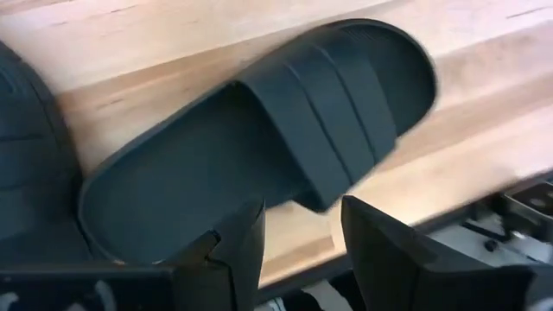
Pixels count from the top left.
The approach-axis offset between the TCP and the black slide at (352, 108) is 7.6 cm.
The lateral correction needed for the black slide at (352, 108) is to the right.
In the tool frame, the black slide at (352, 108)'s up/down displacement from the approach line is 2.5 cm up.
